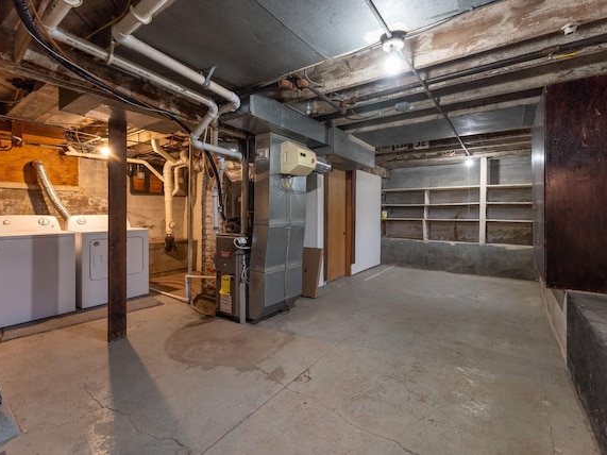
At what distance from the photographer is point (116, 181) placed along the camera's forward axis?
2.78 m

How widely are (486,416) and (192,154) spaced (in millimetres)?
4334

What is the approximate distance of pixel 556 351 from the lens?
240cm

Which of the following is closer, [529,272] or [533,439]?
[533,439]

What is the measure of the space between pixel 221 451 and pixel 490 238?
6.30 meters

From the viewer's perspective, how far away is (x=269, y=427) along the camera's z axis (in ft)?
5.33

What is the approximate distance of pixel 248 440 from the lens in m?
1.54

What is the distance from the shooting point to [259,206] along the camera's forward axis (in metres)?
3.21

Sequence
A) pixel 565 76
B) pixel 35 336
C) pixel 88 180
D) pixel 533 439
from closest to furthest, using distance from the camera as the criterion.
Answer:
pixel 533 439
pixel 565 76
pixel 35 336
pixel 88 180

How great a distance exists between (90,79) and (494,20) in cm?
266

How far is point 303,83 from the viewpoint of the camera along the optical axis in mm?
2571

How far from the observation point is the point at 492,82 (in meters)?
2.60

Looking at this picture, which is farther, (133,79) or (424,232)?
(424,232)

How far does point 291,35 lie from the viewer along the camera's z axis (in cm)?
190

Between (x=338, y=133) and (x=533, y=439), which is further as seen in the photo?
(x=338, y=133)

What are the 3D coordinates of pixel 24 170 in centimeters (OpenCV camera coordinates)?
(-374, -77, 418)

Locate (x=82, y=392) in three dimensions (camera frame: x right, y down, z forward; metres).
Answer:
(-1.42, 1.07, 1.99)

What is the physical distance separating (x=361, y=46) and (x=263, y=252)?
2.08 meters

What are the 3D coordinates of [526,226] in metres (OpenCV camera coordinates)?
(4.42, -0.01, 5.60)

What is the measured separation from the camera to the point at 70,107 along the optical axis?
8.48 feet

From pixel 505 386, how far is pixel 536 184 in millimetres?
1876

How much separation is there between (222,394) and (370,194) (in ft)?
16.4

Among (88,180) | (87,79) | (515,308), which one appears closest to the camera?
(87,79)
